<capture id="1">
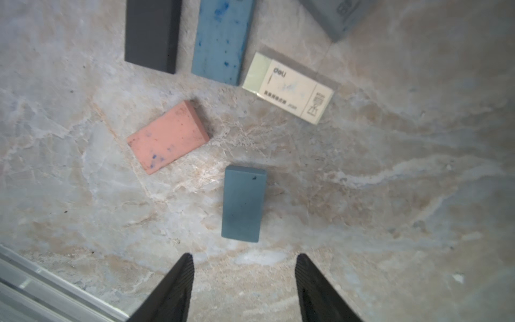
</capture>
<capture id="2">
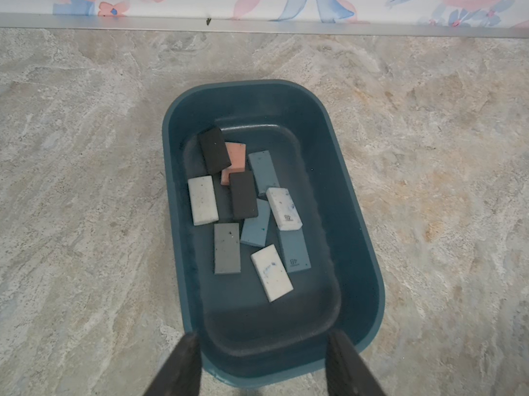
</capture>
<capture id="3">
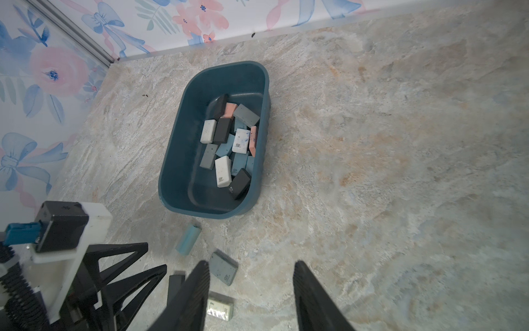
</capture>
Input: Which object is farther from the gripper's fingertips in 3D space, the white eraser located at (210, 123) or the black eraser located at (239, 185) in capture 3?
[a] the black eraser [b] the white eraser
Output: b
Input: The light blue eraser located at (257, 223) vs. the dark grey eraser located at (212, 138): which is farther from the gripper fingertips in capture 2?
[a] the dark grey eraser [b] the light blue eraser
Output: a
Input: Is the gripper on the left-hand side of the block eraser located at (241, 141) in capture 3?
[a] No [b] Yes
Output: a
